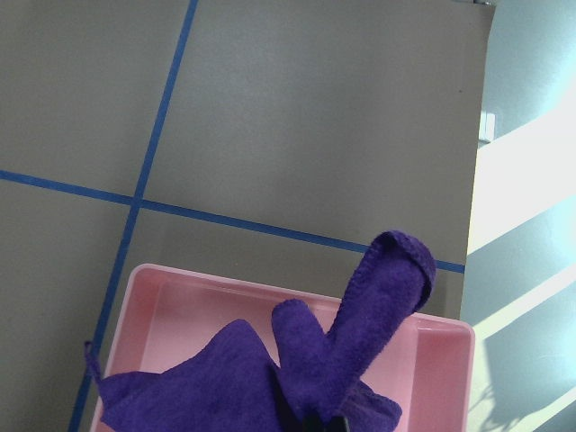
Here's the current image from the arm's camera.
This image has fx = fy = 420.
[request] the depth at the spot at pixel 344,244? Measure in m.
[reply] Approx. 0.498 m
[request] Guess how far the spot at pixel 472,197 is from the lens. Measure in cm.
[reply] Approx. 52.8 cm
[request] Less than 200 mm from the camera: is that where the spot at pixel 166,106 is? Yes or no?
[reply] No
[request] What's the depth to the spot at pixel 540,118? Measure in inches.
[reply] Approx. 59.0 in
